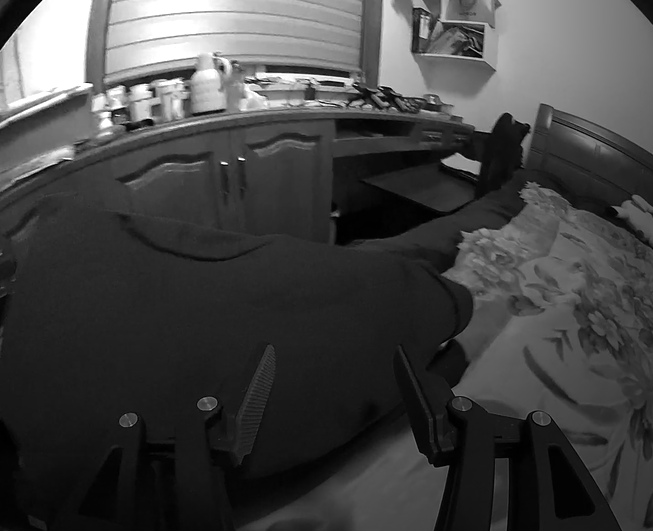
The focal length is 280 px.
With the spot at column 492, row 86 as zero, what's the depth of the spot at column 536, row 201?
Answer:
-38.0 cm
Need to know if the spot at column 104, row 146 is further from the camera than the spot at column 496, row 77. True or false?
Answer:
false
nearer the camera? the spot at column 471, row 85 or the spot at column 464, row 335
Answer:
the spot at column 464, row 335
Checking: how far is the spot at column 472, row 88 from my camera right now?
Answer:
134.1 cm
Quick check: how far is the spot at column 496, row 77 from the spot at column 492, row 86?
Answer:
7.0 cm
